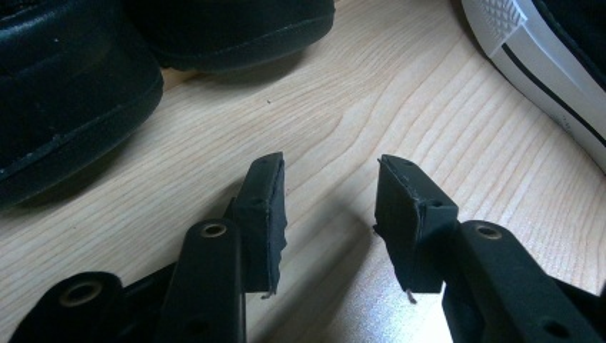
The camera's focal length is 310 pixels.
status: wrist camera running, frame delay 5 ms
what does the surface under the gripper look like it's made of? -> light wood or wood-look laminate
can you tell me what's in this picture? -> an open black gripper is over a pale wood-grain surface, with dark shoes at the top left and part of a shoe with a white sole at the top right.
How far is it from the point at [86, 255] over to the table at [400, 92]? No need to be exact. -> 0.14 meters
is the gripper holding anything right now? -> no, its jaws are open with nothing between them.
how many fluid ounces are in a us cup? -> 8 fluid ounces
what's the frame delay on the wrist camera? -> the frame delay is 5 ms.
